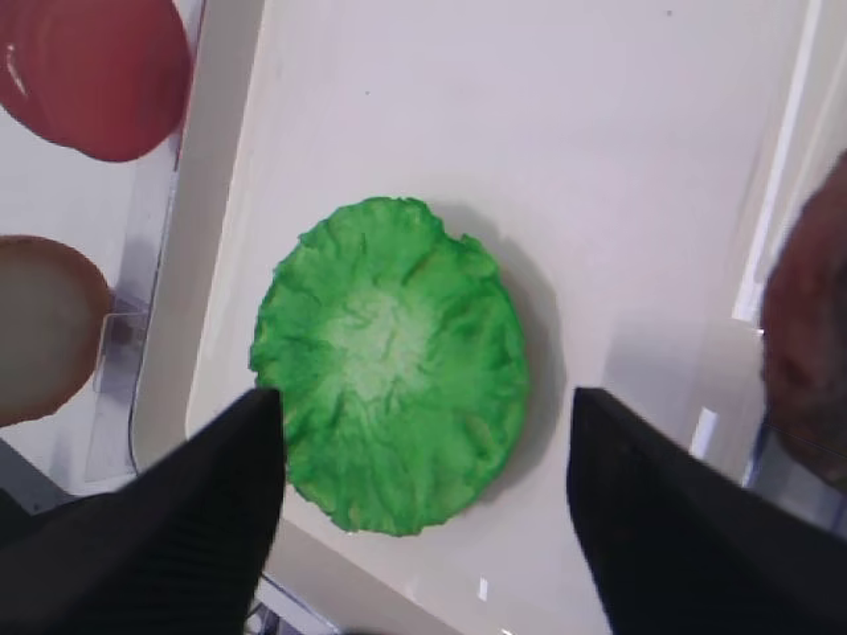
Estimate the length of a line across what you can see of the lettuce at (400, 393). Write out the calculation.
Real span ≈ 11.6 cm
Edges: (340, 208), (443, 521)
Span in pixels = sqrt((443 - 340)^2 + (521 - 208)^2) = 330 px
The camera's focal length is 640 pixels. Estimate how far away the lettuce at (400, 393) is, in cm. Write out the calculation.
Depth = focal length * real span / span in pixels = 640 * 11.6 / 330 = 22.5 cm
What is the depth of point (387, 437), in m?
0.222
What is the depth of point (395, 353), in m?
0.224
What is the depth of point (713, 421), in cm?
19.6
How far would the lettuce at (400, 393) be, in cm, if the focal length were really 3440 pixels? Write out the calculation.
Depth = focal length * real span / span in pixels = 3440 * 11.6 / 330 = 120.9 cm
